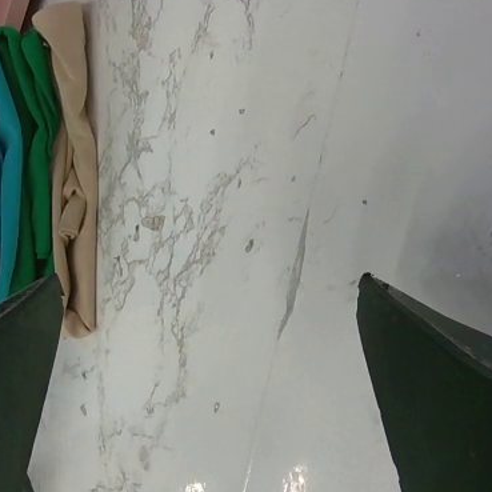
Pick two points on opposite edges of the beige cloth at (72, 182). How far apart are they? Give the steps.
Real size ≈ 22.7 cm
Edge pixels: (57, 5), (86, 334)
Size in pixels = sqrt((86 - 57)^2 + (334 - 5)^2) = 330 px
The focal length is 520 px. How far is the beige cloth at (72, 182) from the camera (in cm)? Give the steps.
Depth = focal length * real size / size in pixels = 520 * 22.7 / 330 = 35.8 cm
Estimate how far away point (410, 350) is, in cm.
11.0
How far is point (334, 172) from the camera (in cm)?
18.5
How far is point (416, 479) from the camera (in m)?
0.107
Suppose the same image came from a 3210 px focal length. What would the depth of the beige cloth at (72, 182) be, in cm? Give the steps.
Depth = focal length * real size / size in pixels = 3210 * 22.7 / 330 = 220.8 cm
